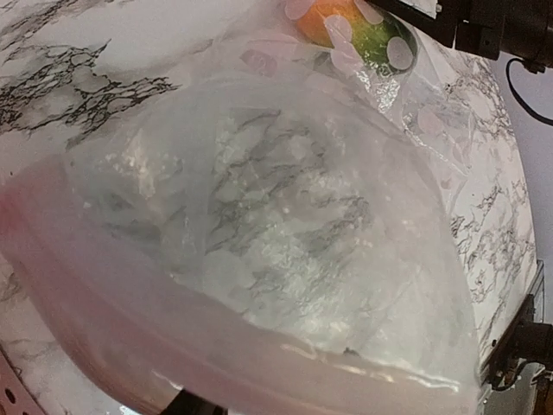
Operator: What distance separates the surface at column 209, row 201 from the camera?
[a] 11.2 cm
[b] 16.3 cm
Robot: [b]
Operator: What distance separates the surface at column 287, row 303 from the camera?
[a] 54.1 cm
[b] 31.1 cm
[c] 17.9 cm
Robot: [c]
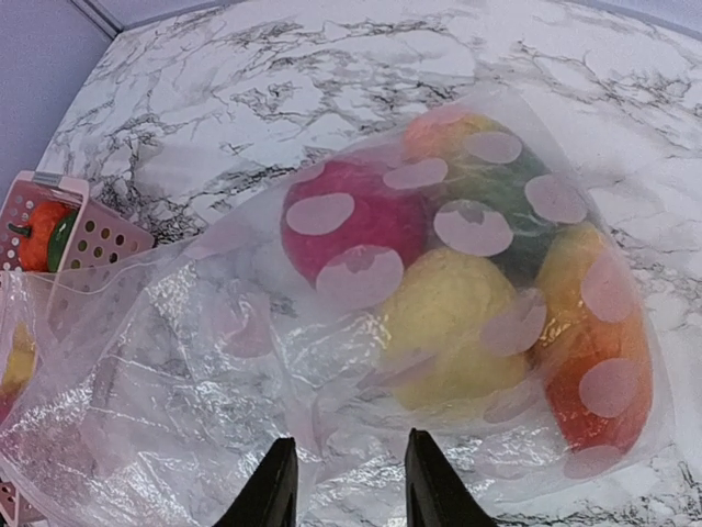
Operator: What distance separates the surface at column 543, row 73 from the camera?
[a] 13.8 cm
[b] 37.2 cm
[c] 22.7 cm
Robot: [c]
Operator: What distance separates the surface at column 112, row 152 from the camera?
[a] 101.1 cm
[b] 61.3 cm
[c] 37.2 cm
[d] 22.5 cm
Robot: [c]
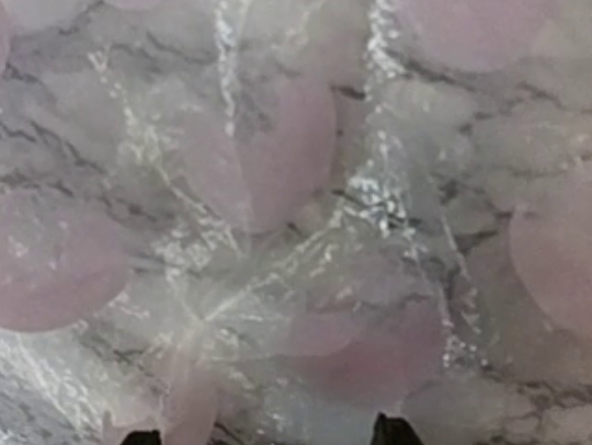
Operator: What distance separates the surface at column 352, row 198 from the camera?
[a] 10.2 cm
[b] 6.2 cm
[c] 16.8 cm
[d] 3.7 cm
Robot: [a]
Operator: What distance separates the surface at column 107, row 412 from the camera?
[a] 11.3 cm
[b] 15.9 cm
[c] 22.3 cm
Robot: [a]
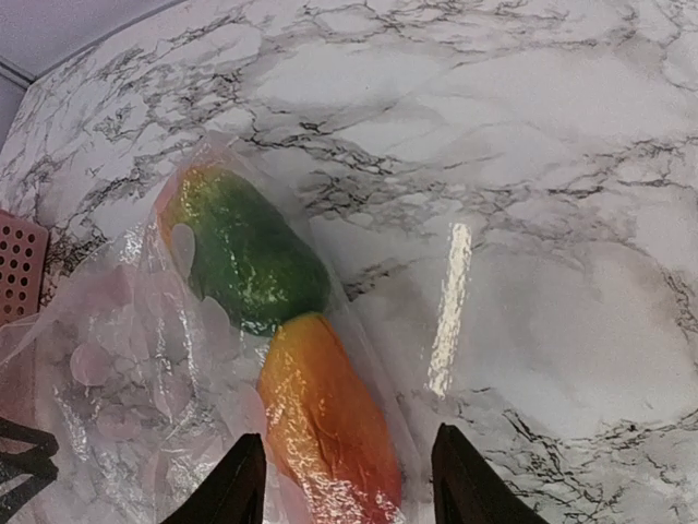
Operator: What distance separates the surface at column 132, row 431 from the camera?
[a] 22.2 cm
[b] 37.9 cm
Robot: [a]
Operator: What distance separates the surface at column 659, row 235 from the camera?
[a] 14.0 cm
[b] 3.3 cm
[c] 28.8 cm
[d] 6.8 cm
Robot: [a]
